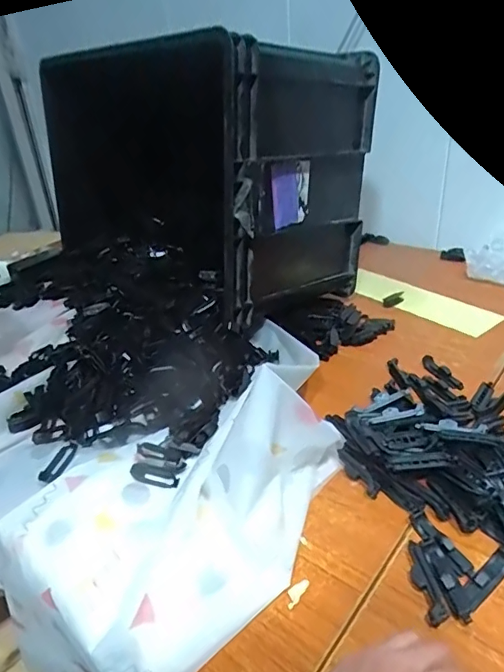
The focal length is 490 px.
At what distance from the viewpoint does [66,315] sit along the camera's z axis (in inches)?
36.98

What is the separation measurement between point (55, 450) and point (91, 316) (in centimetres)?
33.5

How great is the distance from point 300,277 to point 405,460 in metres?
0.386

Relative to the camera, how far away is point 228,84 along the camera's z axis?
23.55 inches

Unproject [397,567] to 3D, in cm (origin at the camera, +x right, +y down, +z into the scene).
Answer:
(13.6, 21.6, 46.2)

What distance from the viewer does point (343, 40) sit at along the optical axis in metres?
1.004

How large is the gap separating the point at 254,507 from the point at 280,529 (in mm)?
32

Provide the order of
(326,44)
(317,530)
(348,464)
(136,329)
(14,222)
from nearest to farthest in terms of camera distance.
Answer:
(317,530), (348,464), (136,329), (326,44), (14,222)

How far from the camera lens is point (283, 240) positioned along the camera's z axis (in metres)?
0.758

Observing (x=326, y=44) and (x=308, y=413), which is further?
(x=326, y=44)

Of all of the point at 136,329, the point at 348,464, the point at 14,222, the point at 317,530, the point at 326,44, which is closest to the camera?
the point at 317,530

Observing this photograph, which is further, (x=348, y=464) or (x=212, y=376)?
(x=212, y=376)

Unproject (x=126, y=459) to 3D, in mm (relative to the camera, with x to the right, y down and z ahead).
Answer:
(-149, 147, 588)

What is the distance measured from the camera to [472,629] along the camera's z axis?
1.345 ft

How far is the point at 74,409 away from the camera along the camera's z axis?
660mm

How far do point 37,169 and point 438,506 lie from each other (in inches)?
69.01

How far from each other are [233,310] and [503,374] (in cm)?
39.6

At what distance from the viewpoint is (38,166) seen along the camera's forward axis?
1759 mm

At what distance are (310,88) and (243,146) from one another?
0.207m

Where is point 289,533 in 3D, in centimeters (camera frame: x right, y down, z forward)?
(3.6, 18.9, 47.4)

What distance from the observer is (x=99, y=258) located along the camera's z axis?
101.3 cm

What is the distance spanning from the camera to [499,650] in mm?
396
